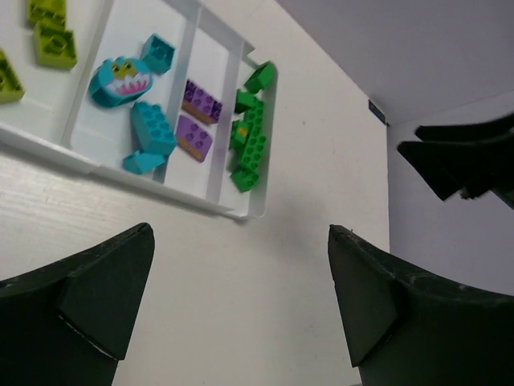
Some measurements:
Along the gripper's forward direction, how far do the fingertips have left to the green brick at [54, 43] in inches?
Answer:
Around 8.8 inches to go.
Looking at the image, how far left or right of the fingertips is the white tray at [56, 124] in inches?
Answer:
7.5 inches left to line up with the white tray.
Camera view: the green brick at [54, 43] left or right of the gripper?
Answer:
Pretty sure it's left.
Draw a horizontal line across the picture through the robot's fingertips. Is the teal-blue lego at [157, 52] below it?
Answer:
No.
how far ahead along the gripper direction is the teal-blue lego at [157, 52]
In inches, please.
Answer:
11.4 inches along the approach axis.
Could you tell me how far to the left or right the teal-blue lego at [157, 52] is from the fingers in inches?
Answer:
Best guess: 4.3 inches left.
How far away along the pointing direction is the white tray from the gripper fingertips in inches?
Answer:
6.7 inches along the approach axis.
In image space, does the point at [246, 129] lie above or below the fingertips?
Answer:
The point at [246, 129] appears above the fingertips in the image.
